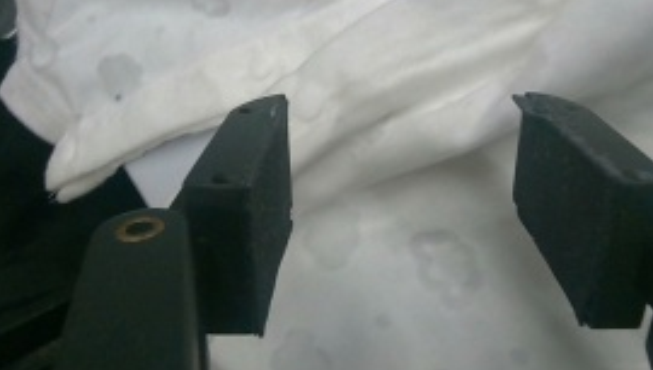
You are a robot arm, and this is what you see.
### Depth order question: does pixel 434,49 come after pixel 284,59 going away from the camera?
Options: No | Yes
No

### How far from the camera would you say pixel 576,136 is?
Options: 7.8 centimeters | 3.7 centimeters | 16.5 centimeters
7.8 centimeters

### Tell me the distance from the viewpoint to pixel 509,223.
Options: 26.6 centimeters | 12.3 centimeters
12.3 centimeters

### Could you tell me how far apart pixel 513,308 and pixel 509,223 really are?
1.9 centimeters.

### Find the real distance, not the image one, between pixel 204,78 and pixel 434,49.
Options: 7.5 centimeters | 5.3 centimeters
7.5 centimeters

### Pixel 513,308 nearer to the lens than pixel 204,78?
Options: Yes | No
Yes

